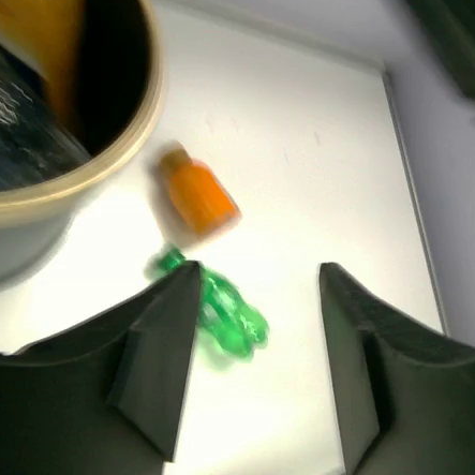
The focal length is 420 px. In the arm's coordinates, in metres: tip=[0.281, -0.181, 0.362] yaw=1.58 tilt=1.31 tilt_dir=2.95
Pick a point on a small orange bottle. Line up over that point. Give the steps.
Small orange bottle: pixel (199, 198)
Where the gripper would land: (59, 341)
Offset right in the picture ≈ 0.113 m
Offset up in the picture ≈ 0.162 m
Picture right, in the arm's axes = (cos(yaw), sin(yaw)) = (cos(1.58), sin(1.58)) = (-0.009, 1.000)
Picture up, in the arm's axes = (-sin(yaw), cos(yaw)) = (-1.000, -0.009)
Move = offset right × picture right + offset up × picture up = 0.113 × (-0.009, 1.000) + 0.162 × (-1.000, -0.009) = (-0.163, 0.112) m
Goal = tip + move = (0.281, -0.181) + (-0.163, 0.112) = (0.118, -0.069) m
Length of the move = √((-0.163)² + 0.112²) = 0.198 m
Already lined up (within 0.02 m)? 0.198 ≥ 0.02, so no
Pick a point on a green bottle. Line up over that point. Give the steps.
Green bottle: pixel (240, 329)
Where the gripper would land: (59, 341)
Offset right in the picture ≈ 0.182 m
Offset up in the picture ≈ 0.019 m
Picture right, in the arm's axes = (cos(yaw), sin(yaw)) = (cos(1.58), sin(1.58)) = (-0.009, 1.000)
Picture up, in the arm's axes = (-sin(yaw), cos(yaw)) = (-1.000, -0.009)
Move = offset right × picture right + offset up × picture up = 0.182 × (-0.009, 1.000) + 0.019 × (-1.000, -0.009) = (-0.021, 0.182) m
Goal = tip + move = (0.281, -0.181) + (-0.021, 0.182) = (0.260, 0.001) m
Length of the move = √((-0.021)² + 0.182²) = 0.183 m
Already lined up (within 0.02 m)? 0.183 ≥ 0.02, so no
